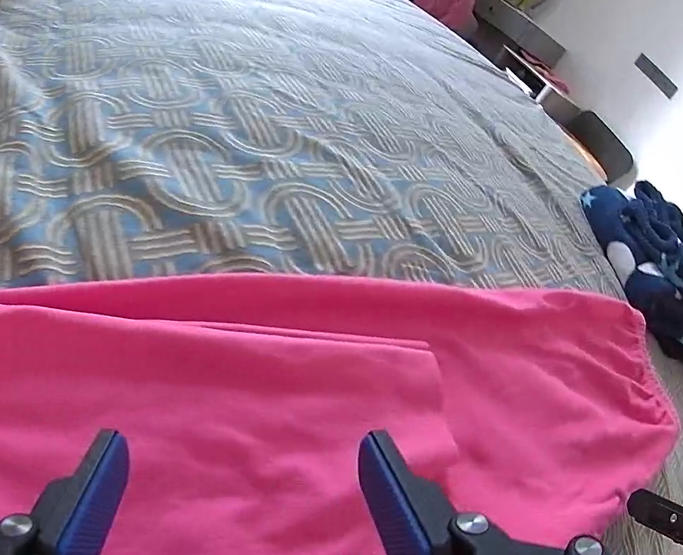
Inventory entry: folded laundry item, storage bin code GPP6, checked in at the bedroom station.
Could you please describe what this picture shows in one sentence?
A folded pink piece of fabric with a gathered edge lies on a bed with a patterned cover, with gripper fingers in the foreground and a dark blue item with a star on it off to the right.
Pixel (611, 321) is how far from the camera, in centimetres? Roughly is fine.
Roughly 35 cm.
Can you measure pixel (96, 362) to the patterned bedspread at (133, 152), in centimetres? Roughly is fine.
Roughly 16 cm.
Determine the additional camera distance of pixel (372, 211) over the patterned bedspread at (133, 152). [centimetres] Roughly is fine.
Roughly 6 cm.
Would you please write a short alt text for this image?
Gripper fingers reach over folded pink fabric on a bed.
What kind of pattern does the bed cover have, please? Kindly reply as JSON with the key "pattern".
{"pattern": "interlaced bands of curved and straight stripes"}
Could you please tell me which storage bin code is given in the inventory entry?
The storage bin code is GPP6.
